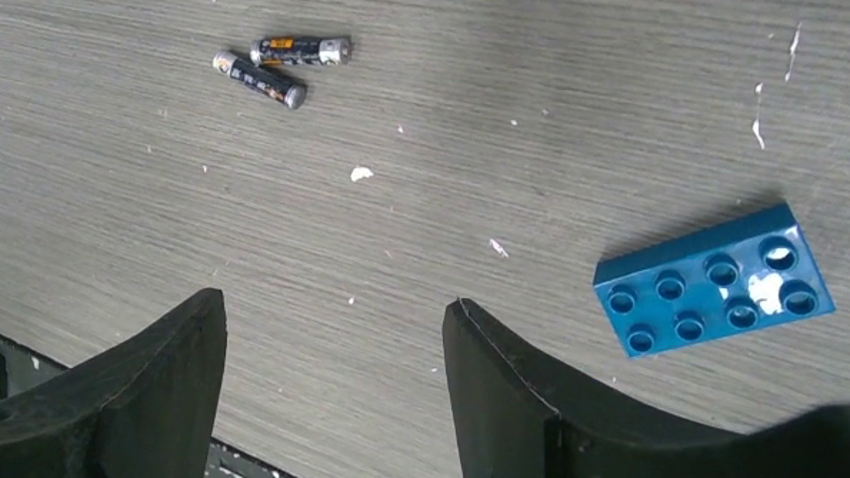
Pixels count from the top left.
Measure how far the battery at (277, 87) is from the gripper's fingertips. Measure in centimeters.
13.5 centimeters
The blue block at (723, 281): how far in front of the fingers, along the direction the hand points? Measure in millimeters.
31 millimeters
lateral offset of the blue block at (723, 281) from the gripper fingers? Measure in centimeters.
12.4 centimeters to the right
